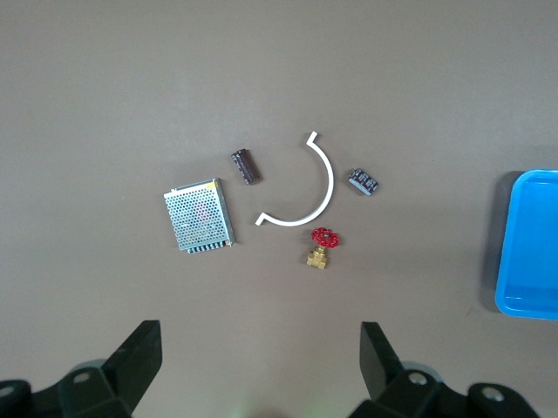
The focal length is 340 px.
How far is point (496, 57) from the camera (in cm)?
56.9
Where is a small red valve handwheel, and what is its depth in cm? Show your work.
Location: (324, 237)
Edge pixels: (312, 233), (339, 242)
Size in the image = √((339 − 312)² + (242 − 233)²) = 28 px
Real size ≈ 5.2 cm
Depth = focal length × real size ÷ size in the image = 340 × 5.2 ÷ 28 = 63.1 cm
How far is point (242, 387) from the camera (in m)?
0.704
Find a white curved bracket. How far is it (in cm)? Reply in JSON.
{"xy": [264, 217], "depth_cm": 62.3}
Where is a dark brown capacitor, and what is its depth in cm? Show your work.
Location: (241, 157)
Edge pixels: (238, 150), (254, 182)
Size in the image = √((254 − 238)² + (182 − 150)²) = 36 px
Real size ≈ 6.4 cm
Depth = focal length × real size ÷ size in the image = 340 × 6.4 ÷ 36 = 60.4 cm
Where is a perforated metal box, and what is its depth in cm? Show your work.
Location: (196, 205)
Edge pixels: (191, 185), (208, 250)
Size in the image = √((208 − 191)² + (250 − 185)²) = 67 px
Real size ≈ 12.5 cm
Depth = focal length × real size ÷ size in the image = 340 × 12.5 ÷ 67 = 63.4 cm
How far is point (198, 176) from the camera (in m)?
0.643
